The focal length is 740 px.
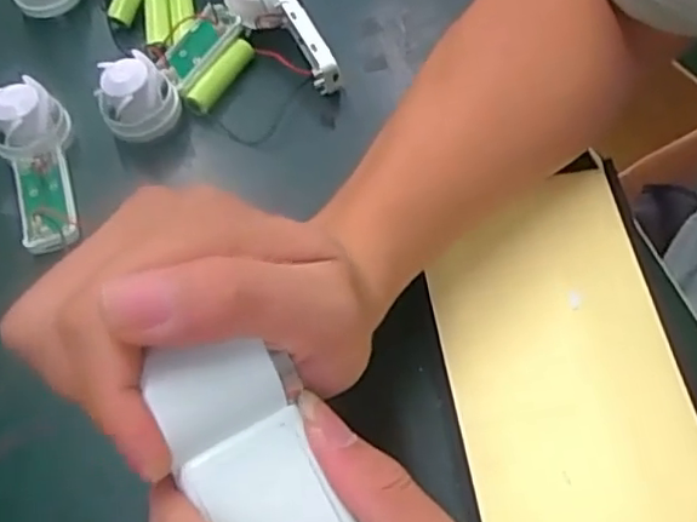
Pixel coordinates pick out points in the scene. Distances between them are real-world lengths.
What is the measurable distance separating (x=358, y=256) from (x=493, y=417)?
0.102 metres

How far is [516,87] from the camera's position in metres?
0.327

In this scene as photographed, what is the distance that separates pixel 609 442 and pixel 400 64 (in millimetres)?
237

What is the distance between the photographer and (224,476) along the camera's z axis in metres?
0.207

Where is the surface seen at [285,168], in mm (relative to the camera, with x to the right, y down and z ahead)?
(-34, -49, 400)

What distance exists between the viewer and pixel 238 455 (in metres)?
0.209

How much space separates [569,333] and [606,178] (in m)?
0.089

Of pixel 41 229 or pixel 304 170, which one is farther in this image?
pixel 304 170

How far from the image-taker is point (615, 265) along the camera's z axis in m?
0.353

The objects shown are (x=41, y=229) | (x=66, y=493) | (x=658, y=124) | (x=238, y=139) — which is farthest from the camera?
(x=658, y=124)

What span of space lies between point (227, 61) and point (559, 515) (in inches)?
11.25

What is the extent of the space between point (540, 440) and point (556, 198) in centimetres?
12.3

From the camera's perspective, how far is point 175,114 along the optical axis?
396 mm

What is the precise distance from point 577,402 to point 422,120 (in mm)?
140

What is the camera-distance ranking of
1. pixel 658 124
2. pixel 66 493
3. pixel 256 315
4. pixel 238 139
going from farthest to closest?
pixel 658 124
pixel 238 139
pixel 66 493
pixel 256 315

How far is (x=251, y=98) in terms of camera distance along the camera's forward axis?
0.411m

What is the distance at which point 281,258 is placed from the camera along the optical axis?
8.38 inches

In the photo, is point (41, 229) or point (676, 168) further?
point (676, 168)

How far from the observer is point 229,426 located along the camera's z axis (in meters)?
0.209

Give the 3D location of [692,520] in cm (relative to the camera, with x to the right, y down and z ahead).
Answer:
(13.9, 10.5, 29.5)

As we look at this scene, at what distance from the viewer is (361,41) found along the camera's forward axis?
0.439 metres

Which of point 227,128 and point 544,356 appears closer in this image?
point 544,356

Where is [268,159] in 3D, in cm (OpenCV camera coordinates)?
(-4.3, -5.4, 39.9)
